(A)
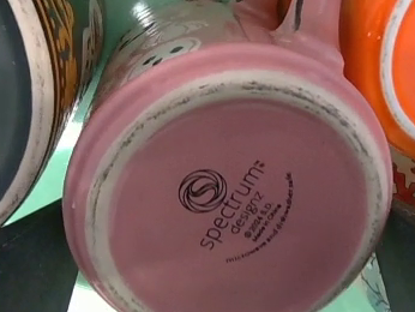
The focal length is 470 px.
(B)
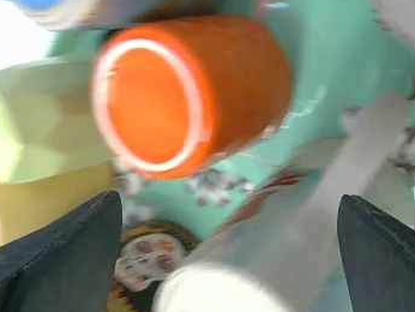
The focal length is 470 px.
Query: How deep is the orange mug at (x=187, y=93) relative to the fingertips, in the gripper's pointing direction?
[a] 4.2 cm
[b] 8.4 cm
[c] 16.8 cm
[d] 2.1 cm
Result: [b]
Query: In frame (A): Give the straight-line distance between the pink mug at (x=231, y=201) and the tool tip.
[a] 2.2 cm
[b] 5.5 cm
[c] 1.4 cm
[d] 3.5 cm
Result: [d]
